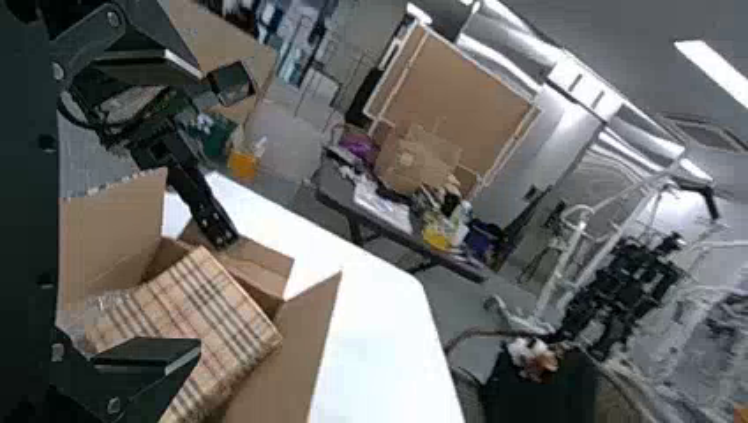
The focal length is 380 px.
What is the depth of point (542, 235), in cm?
465.9
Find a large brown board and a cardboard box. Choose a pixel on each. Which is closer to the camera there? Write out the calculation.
Large brown board: at (452, 99), depth ≈ 351.8 cm
Cardboard box: at (418, 157), depth ≈ 188.2 cm
Comparison: 188.2 < 351.8
Closer: cardboard box
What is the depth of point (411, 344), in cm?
66.1
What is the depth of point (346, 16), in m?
5.90
